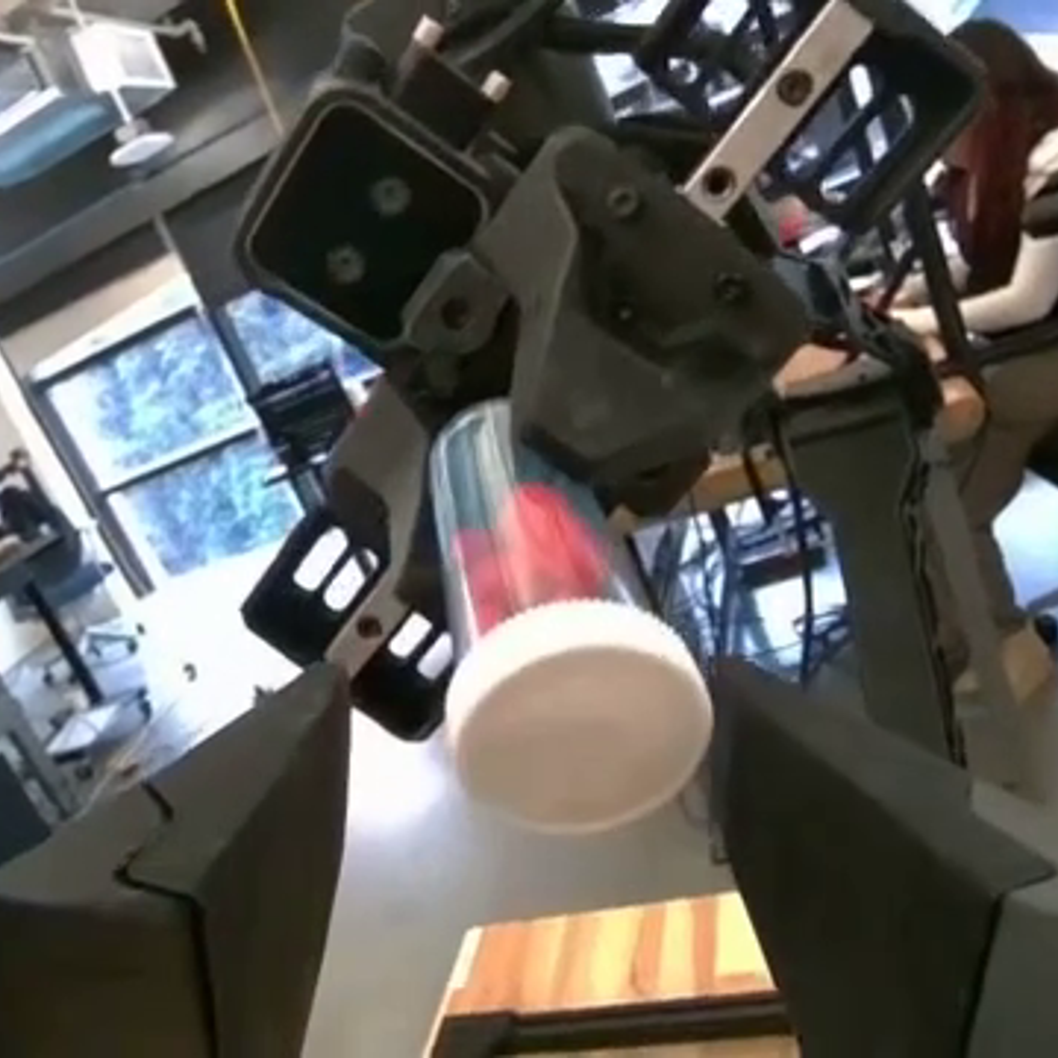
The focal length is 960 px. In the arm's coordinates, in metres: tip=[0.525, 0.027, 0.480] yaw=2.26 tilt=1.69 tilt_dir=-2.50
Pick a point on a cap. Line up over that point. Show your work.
Cap: at (574, 706)
Where the gripper would land: (523, 704)
Offset right in the picture ≈ 0.005 m
Offset up in the picture ≈ -0.014 m
Picture right, in the arm's axes = (cos(yaw), sin(yaw)) = (cos(2.26), sin(2.26)) = (-0.636, 0.772)
Picture up, in the arm's axes = (-sin(yaw), cos(yaw)) = (-0.772, -0.636)
Move = offset right × picture right + offset up × picture up = 0.005 × (-0.636, 0.772) + (-0.014) × (-0.772, -0.636) = (0.008, 0.013) m
Goal = tip + move = (0.525, 0.027) + (0.008, 0.013) = (0.533, 0.040) m
Length of the move = √(0.008² + 0.013²) = 0.015 m
Lined up already (within 0.02 m)? 0.015 < 0.02, so yes
